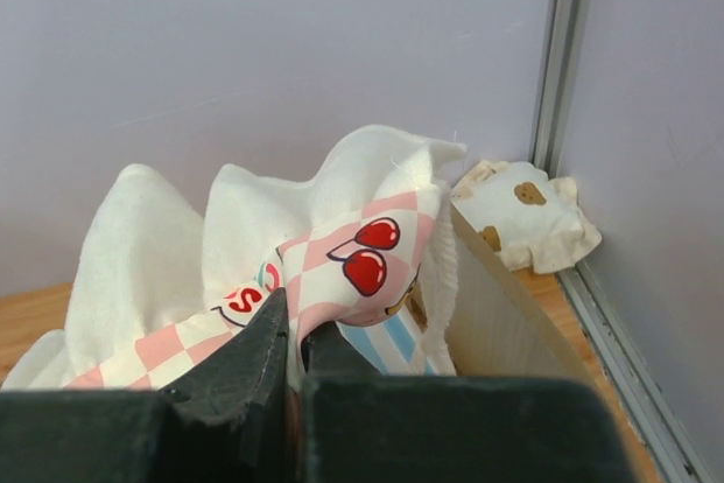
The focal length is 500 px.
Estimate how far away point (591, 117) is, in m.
0.552
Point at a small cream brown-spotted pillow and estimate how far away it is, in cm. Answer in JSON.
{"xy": [526, 216], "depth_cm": 59.3}
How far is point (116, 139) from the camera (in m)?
0.600
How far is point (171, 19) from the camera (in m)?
0.506
